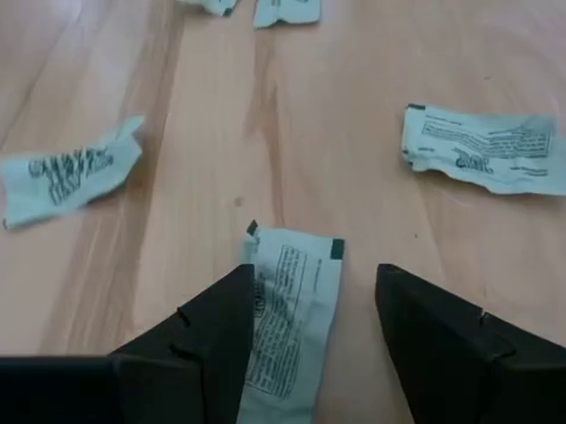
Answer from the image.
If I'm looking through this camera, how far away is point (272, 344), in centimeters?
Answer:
around 10.4 centimetres
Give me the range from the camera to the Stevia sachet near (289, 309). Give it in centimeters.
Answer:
around 10.9 centimetres
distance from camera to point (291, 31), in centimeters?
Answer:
around 18.3 centimetres
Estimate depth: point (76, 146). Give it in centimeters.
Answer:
around 15.4 centimetres
